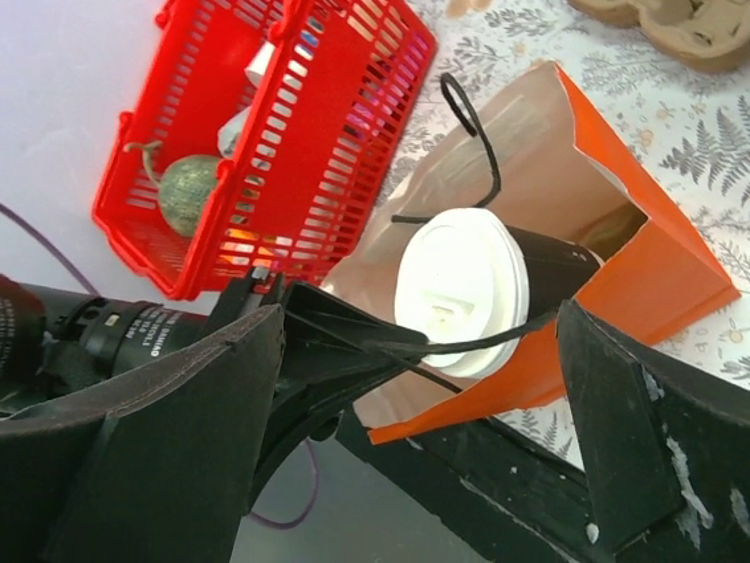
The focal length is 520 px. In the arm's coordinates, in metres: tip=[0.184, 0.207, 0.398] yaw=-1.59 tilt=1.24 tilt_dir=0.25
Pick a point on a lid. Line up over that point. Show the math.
Lid: pixel (464, 289)
Going straight down, the gripper lands at: (701, 373)
Gap right in the image ≈ -0.051 m
Gap up in the image ≈ 0.033 m
Image right, in the arm's axes = (cos(yaw), sin(yaw)) = (cos(-1.59), sin(-1.59)) = (-0.019, -1.000)
Image up, in the arm's axes = (-sin(yaw), cos(yaw)) = (1.000, -0.019)
Move = gap right * image right + gap up * image up = -0.051 * (-0.019, -1.000) + 0.033 * (1.000, -0.019) = (0.034, 0.050) m
Goal = tip + move = (0.184, 0.207) + (0.034, 0.050) = (0.218, 0.257) m
Distance to move = sqrt(0.034^2 + 0.050^2) = 0.060 m
Lined up before moving (within 0.02 m)? 0.060 >= 0.02, so no
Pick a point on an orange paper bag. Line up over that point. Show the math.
Orange paper bag: pixel (575, 187)
Going straight down, the gripper lands at: (701, 373)
Gap right in the image ≈ -0.045 m
Gap up in the image ≈ 0.137 m
Image right, in the arm's axes = (cos(yaw), sin(yaw)) = (cos(-1.59), sin(-1.59)) = (-0.019, -1.000)
Image up, in the arm's axes = (-sin(yaw), cos(yaw)) = (1.000, -0.019)
Move = gap right * image right + gap up * image up = -0.045 * (-0.019, -1.000) + 0.137 * (1.000, -0.019) = (0.138, 0.042) m
Goal = tip + move = (0.184, 0.207) + (0.138, 0.042) = (0.322, 0.249) m
Distance to move = sqrt(0.138^2 + 0.042^2) = 0.144 m
Lined up before moving (within 0.02 m)? 0.144 >= 0.02, so no
